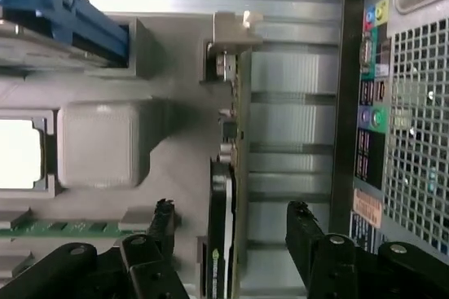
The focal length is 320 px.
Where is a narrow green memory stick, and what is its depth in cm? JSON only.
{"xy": [63, 226], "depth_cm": 23.6}
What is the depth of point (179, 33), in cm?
24.2
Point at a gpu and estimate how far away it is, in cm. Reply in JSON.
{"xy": [234, 122], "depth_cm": 17.7}
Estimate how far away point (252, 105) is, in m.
0.252
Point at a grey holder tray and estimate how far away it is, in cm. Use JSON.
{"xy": [177, 151], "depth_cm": 24.7}
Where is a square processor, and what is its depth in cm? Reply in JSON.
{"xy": [10, 152], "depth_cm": 22.7}
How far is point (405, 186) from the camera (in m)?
0.179
